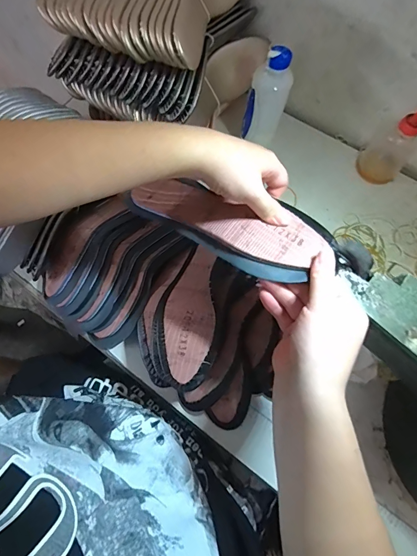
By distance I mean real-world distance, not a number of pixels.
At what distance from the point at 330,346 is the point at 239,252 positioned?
0.382ft

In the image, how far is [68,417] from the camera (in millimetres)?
318

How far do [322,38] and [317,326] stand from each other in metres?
0.447

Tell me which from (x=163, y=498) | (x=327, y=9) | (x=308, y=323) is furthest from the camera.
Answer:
(x=327, y=9)

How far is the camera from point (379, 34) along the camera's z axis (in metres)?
0.478

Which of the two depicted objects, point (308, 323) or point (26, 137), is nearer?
point (26, 137)

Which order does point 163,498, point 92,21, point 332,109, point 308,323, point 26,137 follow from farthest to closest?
point 332,109 > point 92,21 > point 163,498 > point 308,323 > point 26,137

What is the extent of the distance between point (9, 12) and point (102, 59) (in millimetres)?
800

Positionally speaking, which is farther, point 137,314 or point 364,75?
point 364,75

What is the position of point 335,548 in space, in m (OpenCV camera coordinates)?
(0.086, 0.187, 0.265)

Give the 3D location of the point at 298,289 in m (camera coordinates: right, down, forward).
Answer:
(0.084, 0.010, 0.350)

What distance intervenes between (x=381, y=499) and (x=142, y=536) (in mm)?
350

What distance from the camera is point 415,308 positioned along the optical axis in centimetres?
35.0

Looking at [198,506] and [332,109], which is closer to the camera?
[198,506]

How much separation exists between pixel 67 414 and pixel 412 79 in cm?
59.2

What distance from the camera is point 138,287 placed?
487 mm

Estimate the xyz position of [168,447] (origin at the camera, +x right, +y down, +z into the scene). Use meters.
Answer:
(-0.046, 0.186, 0.398)

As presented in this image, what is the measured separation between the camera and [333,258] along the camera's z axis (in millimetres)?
343

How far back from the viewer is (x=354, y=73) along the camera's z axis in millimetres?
538

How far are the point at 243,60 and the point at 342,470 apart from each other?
0.549 meters

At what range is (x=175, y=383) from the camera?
0.425 metres

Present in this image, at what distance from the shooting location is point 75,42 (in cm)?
45.4

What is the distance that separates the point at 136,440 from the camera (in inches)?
14.61
